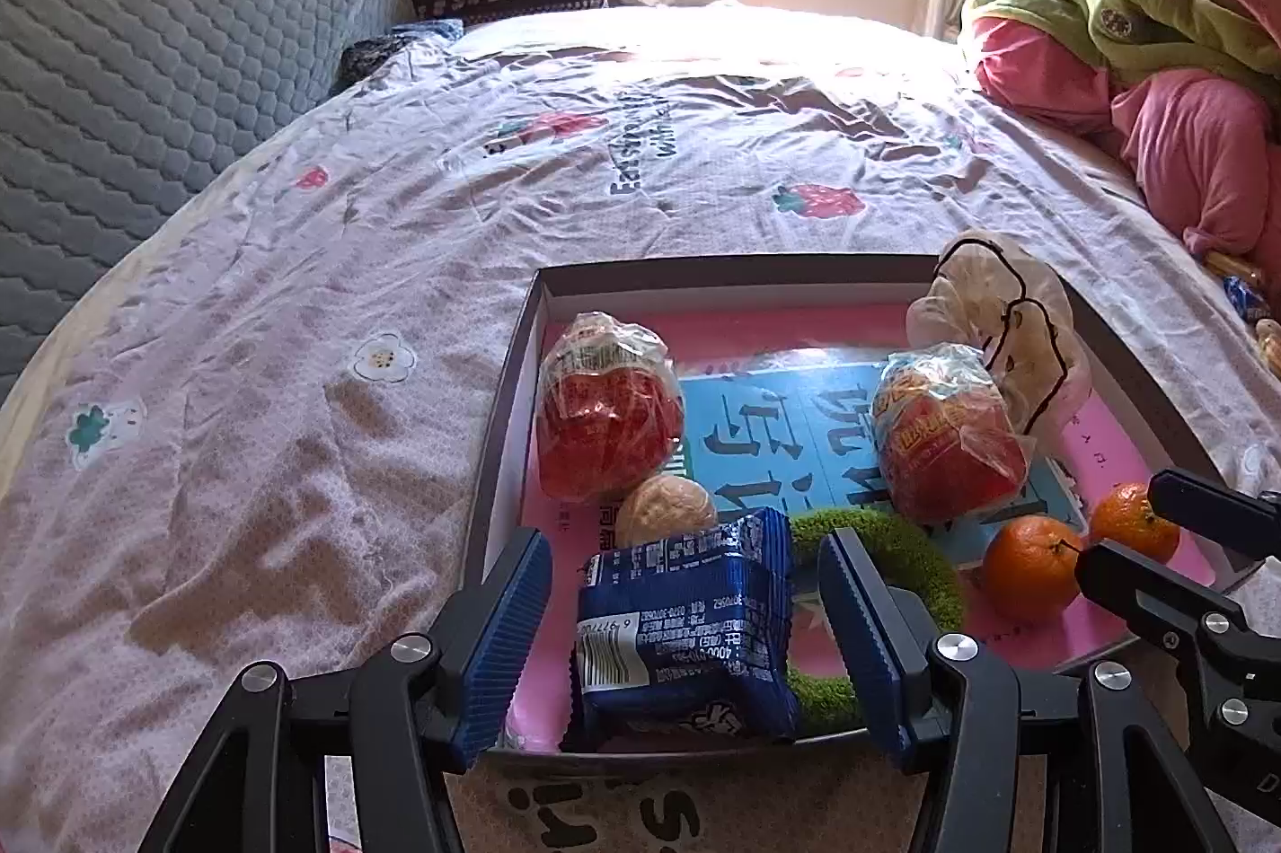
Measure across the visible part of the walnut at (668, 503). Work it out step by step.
Real size: about 3.1 cm
Edge pixels: (616, 516), (710, 494)
Apparent size = sqrt((710 - 616)^2 + (516 - 494)^2) = 97 px
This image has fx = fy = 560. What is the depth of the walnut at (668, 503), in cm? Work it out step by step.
Distance = focal length * real size / apparent size = 560 * 3.1 / 97 = 17.9 cm
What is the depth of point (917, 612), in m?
0.086
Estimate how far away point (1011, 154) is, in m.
0.506
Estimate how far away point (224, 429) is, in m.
0.208
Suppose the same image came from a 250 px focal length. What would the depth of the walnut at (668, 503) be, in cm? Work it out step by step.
Distance = focal length * real size / apparent size = 250 * 3.1 / 97 = 8.0 cm
